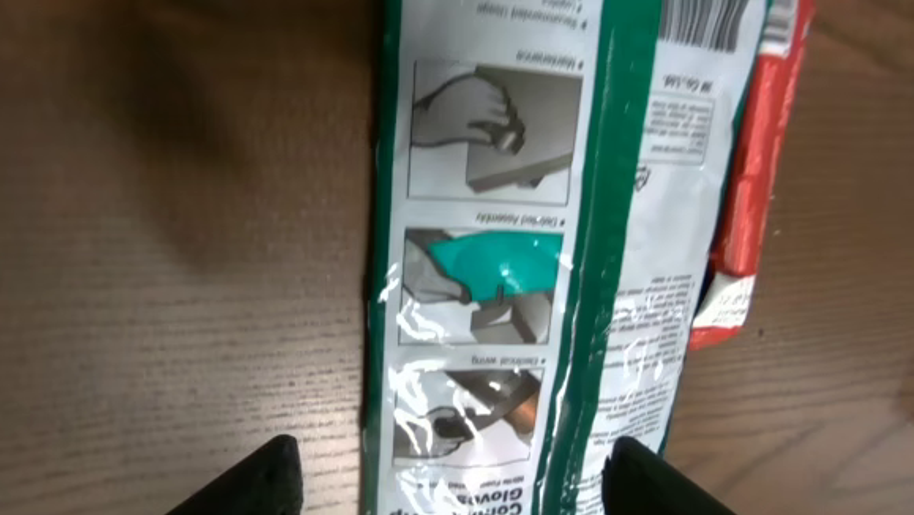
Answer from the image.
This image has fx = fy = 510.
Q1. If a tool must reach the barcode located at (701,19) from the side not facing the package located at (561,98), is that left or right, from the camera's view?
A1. right

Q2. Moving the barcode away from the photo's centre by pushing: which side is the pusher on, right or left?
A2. left

